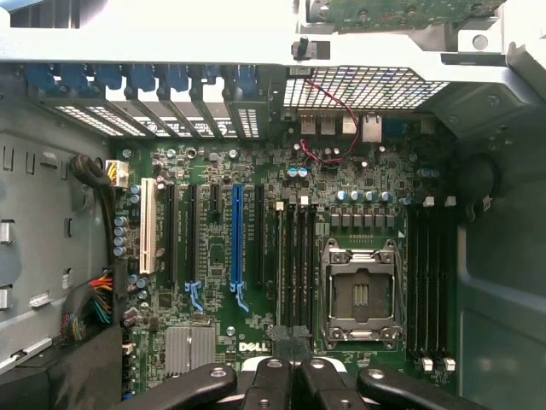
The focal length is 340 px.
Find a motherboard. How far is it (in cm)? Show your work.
Pixel: (245, 238)
Endpoints: (124, 260), (440, 255)
Apparent size = sqrt((440 - 124)^2 + (260 - 255)^2) = 316 px
True size ≈ 29.9 cm
Depth = focal length * true size / apparent size = 340 * 29.9 / 316 = 32.2 cm
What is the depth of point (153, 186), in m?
0.31
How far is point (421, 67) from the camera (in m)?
0.18
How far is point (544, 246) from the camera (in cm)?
22.0
